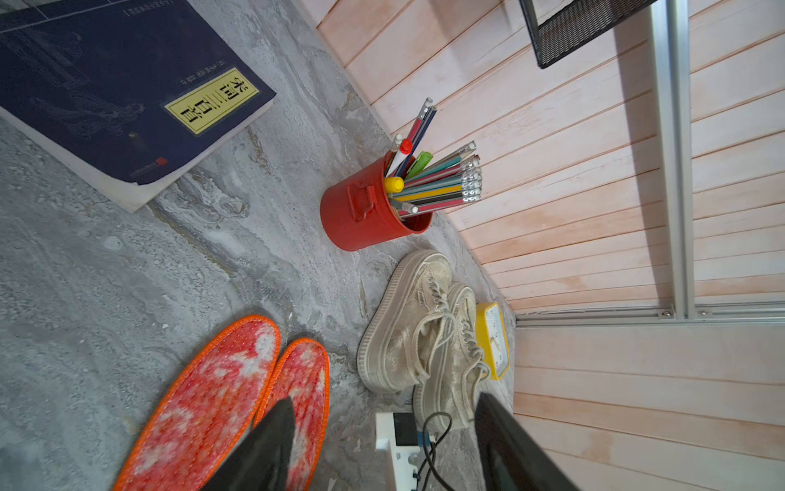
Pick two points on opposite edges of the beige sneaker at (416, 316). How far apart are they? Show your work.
Real span ≈ 22.6 cm
Opposite edges: (380, 392), (445, 257)
Span in pixels = sqrt((445 - 380)^2 + (392 - 257)^2) = 150 px
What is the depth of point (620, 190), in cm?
50.4
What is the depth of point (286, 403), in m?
0.09
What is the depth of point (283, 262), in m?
0.31
